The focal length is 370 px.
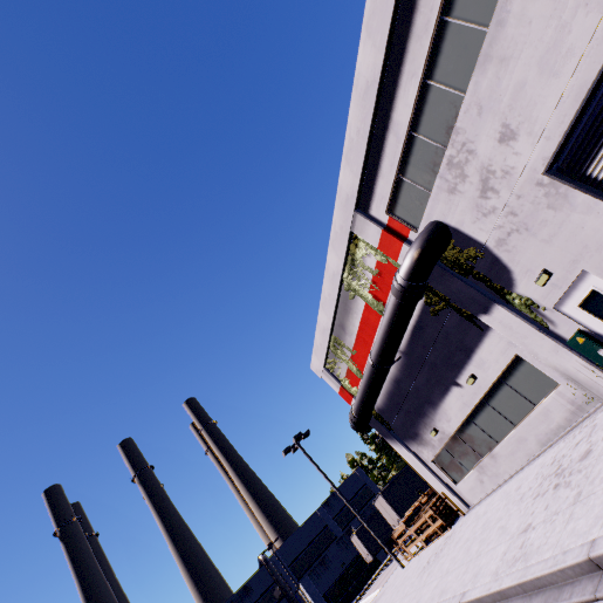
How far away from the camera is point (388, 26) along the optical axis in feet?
32.9

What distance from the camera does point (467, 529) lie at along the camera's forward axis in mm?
13908

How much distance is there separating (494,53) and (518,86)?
3.25 ft

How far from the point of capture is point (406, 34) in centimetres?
996

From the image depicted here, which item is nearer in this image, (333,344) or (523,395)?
(523,395)

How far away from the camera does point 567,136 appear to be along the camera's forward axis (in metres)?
8.24

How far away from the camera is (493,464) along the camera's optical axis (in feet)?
49.6

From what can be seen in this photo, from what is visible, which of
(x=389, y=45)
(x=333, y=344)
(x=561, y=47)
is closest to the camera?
(x=561, y=47)

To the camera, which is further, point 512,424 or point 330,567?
point 330,567

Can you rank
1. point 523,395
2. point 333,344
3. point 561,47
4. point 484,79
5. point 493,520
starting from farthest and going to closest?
point 333,344 → point 523,395 → point 493,520 → point 484,79 → point 561,47

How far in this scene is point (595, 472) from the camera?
6.99m

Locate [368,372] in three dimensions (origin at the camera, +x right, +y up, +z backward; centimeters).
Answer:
(315, -321, -1698)

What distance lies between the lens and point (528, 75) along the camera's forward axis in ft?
26.9

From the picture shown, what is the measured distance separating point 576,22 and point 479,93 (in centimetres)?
234

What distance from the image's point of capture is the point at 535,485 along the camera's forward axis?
32.9 ft

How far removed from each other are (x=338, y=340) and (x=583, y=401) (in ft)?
36.7

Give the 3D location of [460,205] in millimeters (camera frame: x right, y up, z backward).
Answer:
(4954, 2955, -11048)

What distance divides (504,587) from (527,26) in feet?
38.3

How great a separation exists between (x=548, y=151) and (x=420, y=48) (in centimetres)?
448

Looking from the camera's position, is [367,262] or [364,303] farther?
[364,303]

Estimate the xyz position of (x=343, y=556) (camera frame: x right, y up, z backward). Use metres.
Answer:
(5.15, -28.90, -43.61)

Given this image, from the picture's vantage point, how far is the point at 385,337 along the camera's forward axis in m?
14.8

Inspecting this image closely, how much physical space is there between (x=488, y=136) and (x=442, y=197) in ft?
7.49
